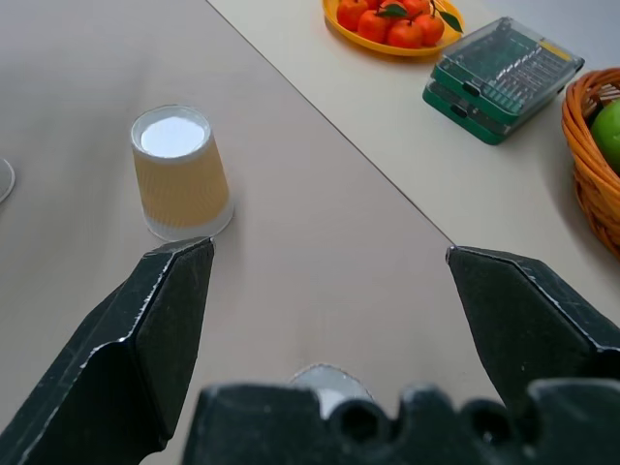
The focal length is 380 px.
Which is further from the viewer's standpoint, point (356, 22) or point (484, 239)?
point (356, 22)

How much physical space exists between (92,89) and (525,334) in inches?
16.97

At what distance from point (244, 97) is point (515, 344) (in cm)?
38.5

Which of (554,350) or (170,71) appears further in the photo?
(170,71)

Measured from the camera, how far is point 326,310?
0.280 m

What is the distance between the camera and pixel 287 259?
0.985 ft

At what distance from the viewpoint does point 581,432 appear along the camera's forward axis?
1.87 inches

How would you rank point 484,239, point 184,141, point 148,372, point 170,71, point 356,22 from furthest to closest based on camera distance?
point 356,22 → point 170,71 → point 484,239 → point 184,141 → point 148,372

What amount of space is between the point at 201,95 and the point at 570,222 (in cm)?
38.4

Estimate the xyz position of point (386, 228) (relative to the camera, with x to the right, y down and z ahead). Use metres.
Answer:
(0.069, -0.003, 0.331)

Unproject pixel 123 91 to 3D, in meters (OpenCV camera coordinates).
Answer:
(-0.184, -0.141, 0.384)

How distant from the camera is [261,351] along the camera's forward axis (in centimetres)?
25.7

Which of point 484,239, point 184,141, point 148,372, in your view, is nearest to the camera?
point 148,372

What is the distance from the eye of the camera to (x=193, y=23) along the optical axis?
0.474 metres

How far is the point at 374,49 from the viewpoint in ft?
1.531

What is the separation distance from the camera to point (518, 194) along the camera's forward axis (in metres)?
0.373

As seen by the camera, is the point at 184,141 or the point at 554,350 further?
the point at 184,141

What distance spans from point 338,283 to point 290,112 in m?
0.200

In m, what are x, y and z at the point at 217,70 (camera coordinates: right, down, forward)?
(-0.099, -0.180, 0.426)

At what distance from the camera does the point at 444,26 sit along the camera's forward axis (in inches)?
19.30

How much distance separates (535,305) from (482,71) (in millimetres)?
406

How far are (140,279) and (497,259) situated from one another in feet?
0.233

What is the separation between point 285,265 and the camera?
297 mm
